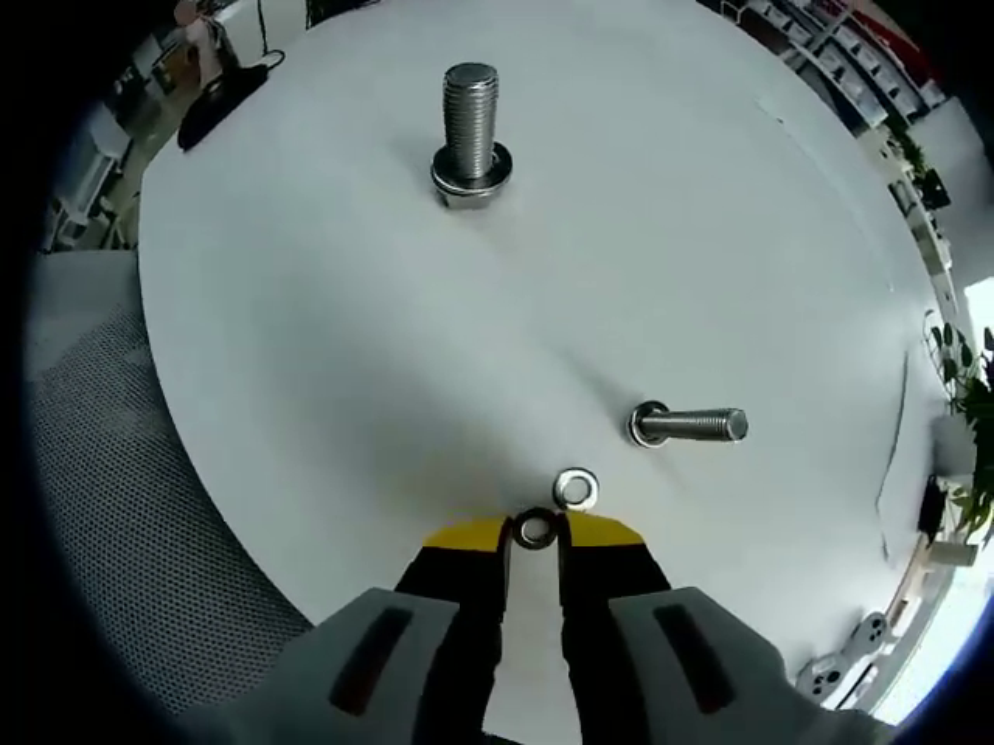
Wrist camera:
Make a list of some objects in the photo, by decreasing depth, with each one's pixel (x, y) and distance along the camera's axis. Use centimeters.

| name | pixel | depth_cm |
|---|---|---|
| metal washer | [559, 488] | 12.4 |
| metal washer | [646, 408] | 12.4 |
| metal washer | [521, 520] | 12.0 |
| metal washer | [441, 174] | 12.0 |
| silver metal bolt | [471, 168] | 11.6 |
| silver metal bolt | [653, 424] | 11.4 |

